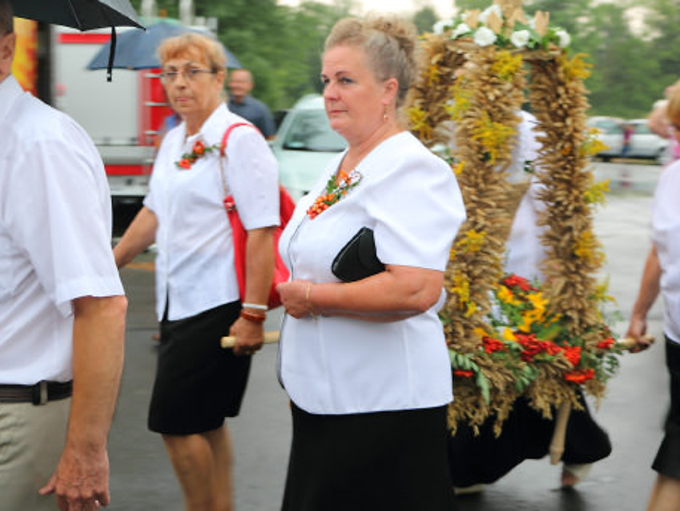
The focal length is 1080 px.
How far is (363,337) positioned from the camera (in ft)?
9.43

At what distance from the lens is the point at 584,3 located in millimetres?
76202

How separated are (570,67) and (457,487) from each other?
1987 millimetres

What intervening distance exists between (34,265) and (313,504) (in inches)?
40.5

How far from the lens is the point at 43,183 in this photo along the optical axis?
7.76 ft

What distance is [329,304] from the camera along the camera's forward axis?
2.80 m

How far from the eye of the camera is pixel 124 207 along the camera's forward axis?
15.6m

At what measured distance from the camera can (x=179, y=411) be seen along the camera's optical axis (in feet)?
13.7

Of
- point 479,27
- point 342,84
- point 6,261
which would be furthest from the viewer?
point 479,27

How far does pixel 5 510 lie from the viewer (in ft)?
7.96

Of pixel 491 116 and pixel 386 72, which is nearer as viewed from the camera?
pixel 386 72

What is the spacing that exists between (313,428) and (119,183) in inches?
481

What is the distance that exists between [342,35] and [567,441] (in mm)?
2688

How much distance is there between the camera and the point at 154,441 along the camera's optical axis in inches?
234

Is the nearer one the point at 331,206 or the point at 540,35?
the point at 331,206

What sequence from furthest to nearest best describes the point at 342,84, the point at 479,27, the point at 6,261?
1. the point at 479,27
2. the point at 342,84
3. the point at 6,261

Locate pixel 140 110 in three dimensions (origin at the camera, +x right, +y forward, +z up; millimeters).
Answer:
(-2774, 14945, 2009)

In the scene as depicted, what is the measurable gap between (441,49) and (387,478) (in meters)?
2.26

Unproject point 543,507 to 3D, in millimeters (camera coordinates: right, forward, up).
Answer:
(940, 5010, -1158)

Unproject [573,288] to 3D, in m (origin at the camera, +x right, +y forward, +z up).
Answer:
(1.02, 4.70, -0.14)

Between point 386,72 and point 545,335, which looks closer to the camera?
point 386,72

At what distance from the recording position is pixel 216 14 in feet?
89.7

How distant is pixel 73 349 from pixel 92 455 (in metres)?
0.24
